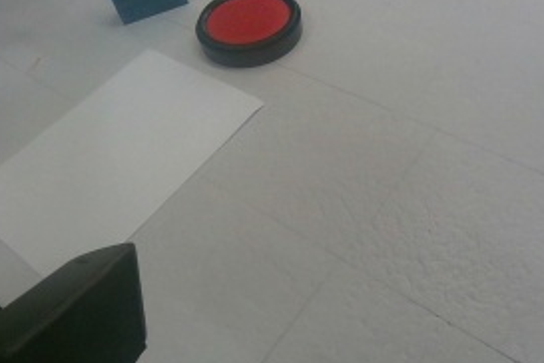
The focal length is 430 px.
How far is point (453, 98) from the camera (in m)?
0.242
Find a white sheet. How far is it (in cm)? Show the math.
Position in the image: (78, 190)
Edge pixels: (11, 246), (213, 77)
Size in the image = √((213 - 11)² + (246 - 77)²) = 263 px
Actual size ≈ 14.6 cm
Distance from the camera = focal length · actual size / size in the image = 430 · 14.6 / 263 = 23.9 cm
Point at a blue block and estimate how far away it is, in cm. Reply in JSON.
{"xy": [130, 12], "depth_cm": 30.5}
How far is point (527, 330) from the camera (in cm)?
17.2
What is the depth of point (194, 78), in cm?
27.1
